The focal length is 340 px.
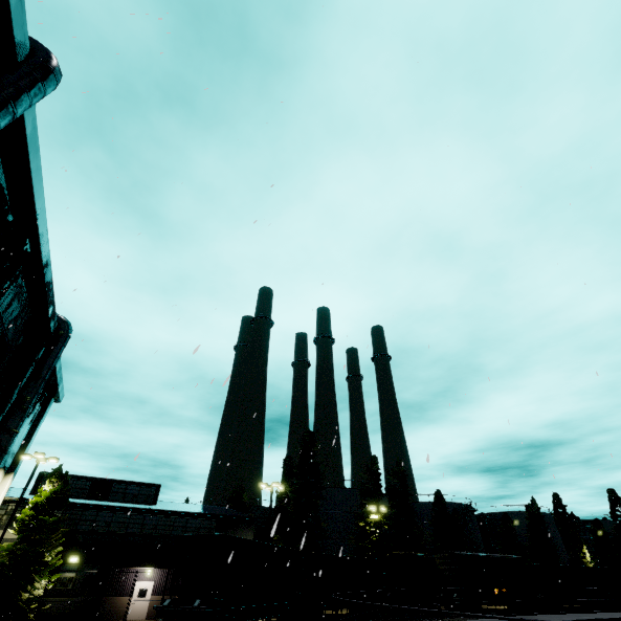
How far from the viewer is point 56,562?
23.5 m

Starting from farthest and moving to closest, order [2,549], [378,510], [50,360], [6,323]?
[378,510] → [2,549] → [50,360] → [6,323]

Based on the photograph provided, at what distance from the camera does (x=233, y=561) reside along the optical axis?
1807 centimetres

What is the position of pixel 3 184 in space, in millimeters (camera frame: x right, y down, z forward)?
(-12524, -5150, 13528)

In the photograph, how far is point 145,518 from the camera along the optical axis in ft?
101

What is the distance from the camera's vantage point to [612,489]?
74.1 m

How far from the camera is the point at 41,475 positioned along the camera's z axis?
103ft

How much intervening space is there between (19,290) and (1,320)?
1770 millimetres

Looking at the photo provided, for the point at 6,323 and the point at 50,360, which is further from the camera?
the point at 50,360

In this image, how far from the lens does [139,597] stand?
2925cm

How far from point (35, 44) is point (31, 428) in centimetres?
2866

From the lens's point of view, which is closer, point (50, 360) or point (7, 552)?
point (50, 360)

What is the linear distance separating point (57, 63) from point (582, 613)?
64491 mm

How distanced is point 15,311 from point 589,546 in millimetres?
102831

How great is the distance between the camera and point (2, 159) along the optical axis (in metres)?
12.8

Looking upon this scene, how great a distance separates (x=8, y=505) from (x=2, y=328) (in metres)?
19.5

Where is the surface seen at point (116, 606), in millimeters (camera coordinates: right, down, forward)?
(-16234, 24734, 28261)

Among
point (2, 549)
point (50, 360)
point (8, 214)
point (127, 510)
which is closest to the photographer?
point (8, 214)

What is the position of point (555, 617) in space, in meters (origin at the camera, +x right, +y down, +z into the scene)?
(22.99, 28.76, 31.99)

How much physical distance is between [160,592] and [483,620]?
93.0 ft

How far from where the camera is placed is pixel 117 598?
28552 mm

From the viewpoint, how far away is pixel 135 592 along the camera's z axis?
96.2ft
